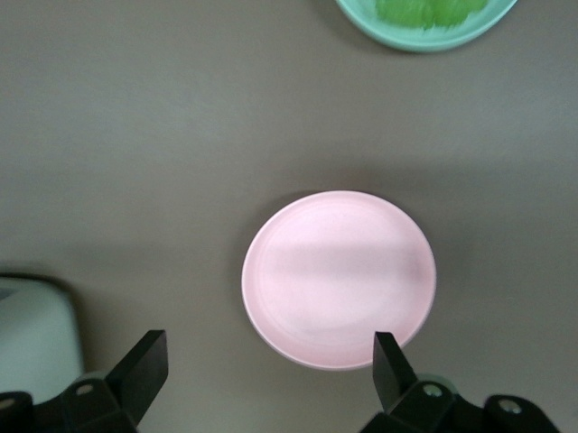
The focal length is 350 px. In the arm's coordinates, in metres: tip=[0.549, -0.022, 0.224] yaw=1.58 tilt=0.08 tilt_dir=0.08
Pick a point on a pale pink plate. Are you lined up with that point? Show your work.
Pale pink plate: pixel (340, 277)
Where the gripper would land: (281, 246)
Offset right in the image ≈ 0.064 m
Offset up in the image ≈ -0.038 m
Image right, in the arm's axes = (cos(yaw), sin(yaw)) = (cos(1.58), sin(1.58)) = (-0.009, 1.000)
Image up, in the arm's axes = (-sin(yaw), cos(yaw)) = (-1.000, -0.009)
Move = offset right × image right + offset up × image up = 0.064 × (-0.009, 1.000) + (-0.038) × (-1.000, -0.009) = (0.037, 0.064) m
Goal = tip + move = (0.549, -0.022) + (0.037, 0.064) = (0.586, 0.042) m
Distance to move = √(0.037² + 0.064²) = 0.074 m
Lined up (within 0.02 m)? 0.074 ≥ 0.02, so no
